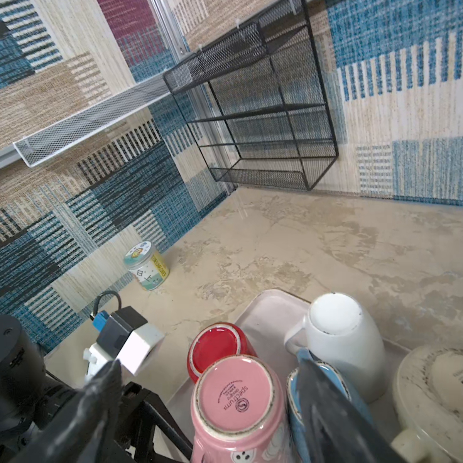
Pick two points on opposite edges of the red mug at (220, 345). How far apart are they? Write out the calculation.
True span ~ 8.2 cm
Opposite edges: (187, 360), (245, 335)
Span in pixels = sqrt((245 - 187)**2 + (360 - 335)**2) = 63 px
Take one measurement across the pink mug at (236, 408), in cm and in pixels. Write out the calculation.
True span ~ 7.8 cm
Opposite edges: (191, 408), (285, 408)
Span in pixels = 285 - 191 = 94 px
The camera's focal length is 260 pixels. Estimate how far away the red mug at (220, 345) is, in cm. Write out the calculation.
Distance from the camera = focal length * true span / span in pixels = 260 * 8.2 / 63 = 33.8 cm
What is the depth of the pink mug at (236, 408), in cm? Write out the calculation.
Distance from the camera = focal length * true span / span in pixels = 260 * 7.8 / 94 = 21.6 cm
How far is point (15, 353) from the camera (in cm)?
21.0
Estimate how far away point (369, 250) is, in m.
0.458
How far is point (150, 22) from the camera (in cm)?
71.1
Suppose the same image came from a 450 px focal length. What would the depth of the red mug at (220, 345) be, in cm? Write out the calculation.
Distance from the camera = focal length * true span / span in pixels = 450 * 8.2 / 63 = 58.6 cm
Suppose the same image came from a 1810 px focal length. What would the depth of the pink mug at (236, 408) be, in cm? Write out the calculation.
Distance from the camera = focal length * true span / span in pixels = 1810 * 7.8 / 94 = 150.2 cm
